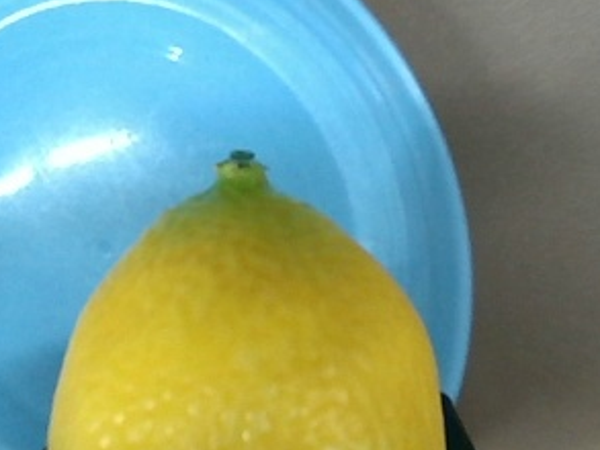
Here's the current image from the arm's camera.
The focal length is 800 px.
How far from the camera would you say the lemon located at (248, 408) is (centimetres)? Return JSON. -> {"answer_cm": 10.2}
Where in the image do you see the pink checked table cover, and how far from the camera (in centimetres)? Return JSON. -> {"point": null, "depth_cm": null}
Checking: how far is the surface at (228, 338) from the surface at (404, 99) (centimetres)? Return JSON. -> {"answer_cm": 9.8}
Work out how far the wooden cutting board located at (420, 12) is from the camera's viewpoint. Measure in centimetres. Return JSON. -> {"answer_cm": null}
